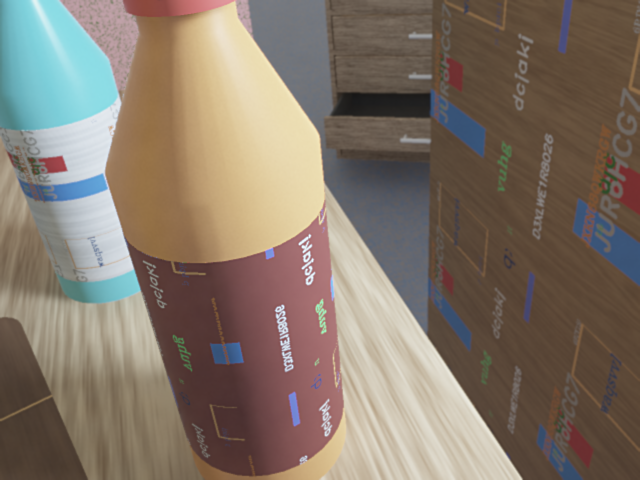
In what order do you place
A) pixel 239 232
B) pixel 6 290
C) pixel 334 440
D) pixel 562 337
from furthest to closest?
pixel 562 337 > pixel 6 290 > pixel 334 440 > pixel 239 232

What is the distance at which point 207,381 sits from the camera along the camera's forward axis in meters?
0.197

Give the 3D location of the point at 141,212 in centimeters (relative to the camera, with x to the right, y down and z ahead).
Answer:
(-4.7, -0.7, 16.5)

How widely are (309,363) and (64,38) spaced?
0.601 ft

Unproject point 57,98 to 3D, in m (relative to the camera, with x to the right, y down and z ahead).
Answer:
(-0.115, -0.062, 0.275)

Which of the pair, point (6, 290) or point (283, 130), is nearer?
point (283, 130)

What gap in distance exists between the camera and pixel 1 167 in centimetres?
49.0

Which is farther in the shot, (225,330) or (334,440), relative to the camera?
(334,440)

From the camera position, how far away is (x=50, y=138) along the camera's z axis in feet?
0.926

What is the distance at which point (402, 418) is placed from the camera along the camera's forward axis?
25.6cm

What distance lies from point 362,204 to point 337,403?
157.4 cm

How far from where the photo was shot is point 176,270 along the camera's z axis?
6.80 inches

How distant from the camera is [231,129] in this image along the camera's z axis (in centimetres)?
15.8

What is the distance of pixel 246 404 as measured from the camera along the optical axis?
20.1 centimetres

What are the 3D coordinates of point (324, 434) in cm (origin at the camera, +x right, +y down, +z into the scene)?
(0.2, 7.0, 22.7)

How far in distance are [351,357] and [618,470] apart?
0.390 metres

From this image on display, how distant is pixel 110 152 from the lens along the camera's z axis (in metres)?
0.175

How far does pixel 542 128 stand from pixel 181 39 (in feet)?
1.475

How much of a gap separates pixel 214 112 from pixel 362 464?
5.91 inches

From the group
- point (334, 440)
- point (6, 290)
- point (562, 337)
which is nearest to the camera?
point (334, 440)

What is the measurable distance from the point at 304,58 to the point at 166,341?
286.1 cm

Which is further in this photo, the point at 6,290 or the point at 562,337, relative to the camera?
the point at 562,337

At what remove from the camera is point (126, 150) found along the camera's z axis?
0.541 feet
